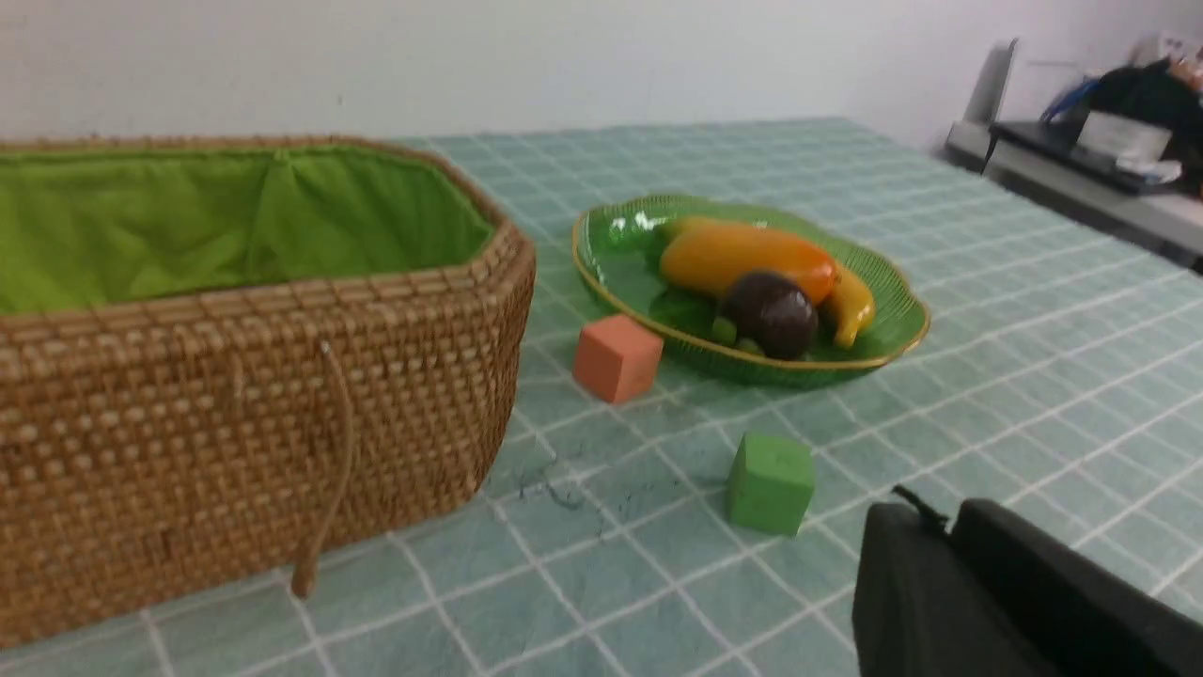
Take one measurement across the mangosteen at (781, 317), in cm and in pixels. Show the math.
True size ≈ 6.0 cm
Edge pixels: (720, 300), (815, 327)
Size in pixels = √((815 - 720)² + (327 - 300)²) = 99 px
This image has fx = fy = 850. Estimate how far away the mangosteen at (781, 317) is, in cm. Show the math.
Depth = focal length · true size / size in pixels = 850 · 6.0 / 99 = 51.5 cm
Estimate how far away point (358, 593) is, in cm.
32.8
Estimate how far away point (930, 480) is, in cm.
46.4
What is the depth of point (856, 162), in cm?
94.7
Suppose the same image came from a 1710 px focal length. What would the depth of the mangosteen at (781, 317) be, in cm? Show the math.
Depth = focal length · true size / size in pixels = 1710 · 6.0 / 99 = 103.6 cm
